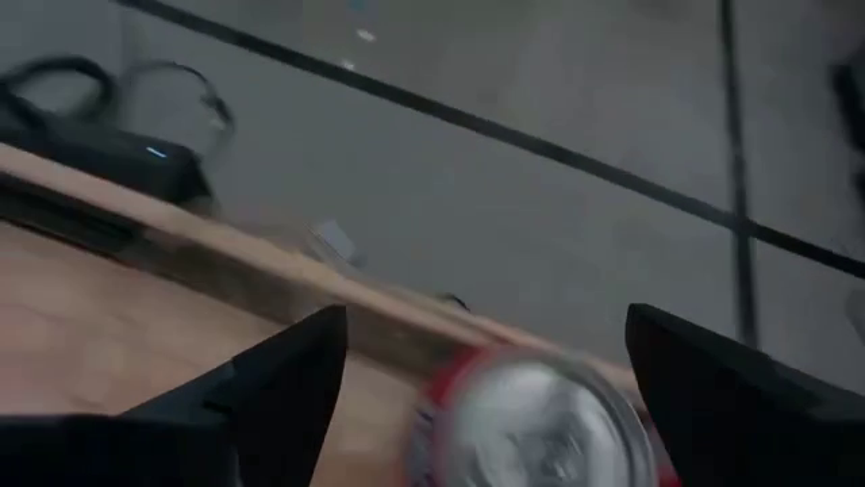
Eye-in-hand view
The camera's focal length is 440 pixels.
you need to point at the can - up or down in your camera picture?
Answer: Down
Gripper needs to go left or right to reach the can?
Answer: Right
